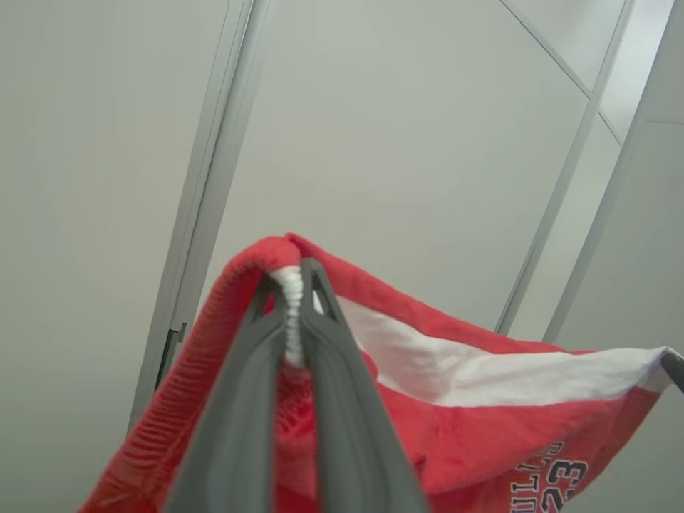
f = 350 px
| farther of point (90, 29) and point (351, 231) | point (351, 231) |
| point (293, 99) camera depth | 0.540 m |
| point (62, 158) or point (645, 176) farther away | point (645, 176) |
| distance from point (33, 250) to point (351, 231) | 0.512 m |
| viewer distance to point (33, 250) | 0.383 m |
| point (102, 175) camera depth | 0.405 m |
